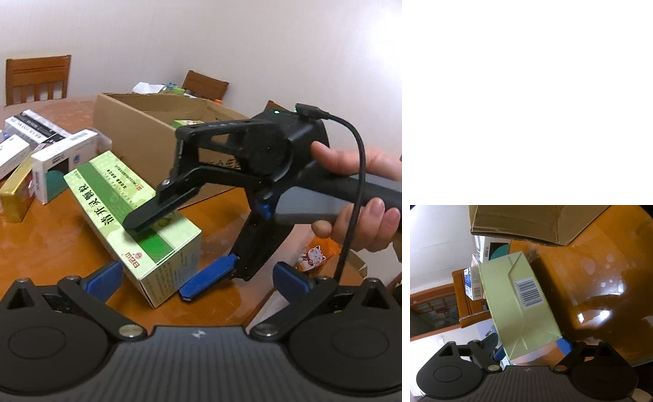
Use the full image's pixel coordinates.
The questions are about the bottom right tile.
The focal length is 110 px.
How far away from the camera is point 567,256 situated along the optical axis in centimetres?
12.2

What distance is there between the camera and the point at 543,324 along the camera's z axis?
11.9cm

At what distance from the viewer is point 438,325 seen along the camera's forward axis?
2635 millimetres

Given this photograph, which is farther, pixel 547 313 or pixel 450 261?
pixel 450 261

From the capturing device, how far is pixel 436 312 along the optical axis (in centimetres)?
212.8

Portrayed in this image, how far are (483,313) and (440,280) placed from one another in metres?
1.648

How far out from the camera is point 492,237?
0.186 meters

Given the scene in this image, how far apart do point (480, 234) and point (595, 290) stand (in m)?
0.120

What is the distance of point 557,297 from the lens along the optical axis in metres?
0.155

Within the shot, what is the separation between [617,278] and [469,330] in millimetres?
1831

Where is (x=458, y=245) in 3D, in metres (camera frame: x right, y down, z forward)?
(-0.898, -0.837, 1.095)

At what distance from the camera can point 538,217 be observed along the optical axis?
0.222 ft

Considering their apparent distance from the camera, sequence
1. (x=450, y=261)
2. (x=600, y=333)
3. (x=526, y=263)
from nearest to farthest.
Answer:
(x=600, y=333) < (x=526, y=263) < (x=450, y=261)

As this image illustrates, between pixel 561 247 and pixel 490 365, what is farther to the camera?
pixel 561 247

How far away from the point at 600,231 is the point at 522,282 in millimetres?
107

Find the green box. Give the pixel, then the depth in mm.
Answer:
(519, 302), 122 mm

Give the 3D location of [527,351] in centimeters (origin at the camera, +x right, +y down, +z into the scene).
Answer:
(-0.1, 4.4, 11.2)

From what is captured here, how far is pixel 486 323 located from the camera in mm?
1658
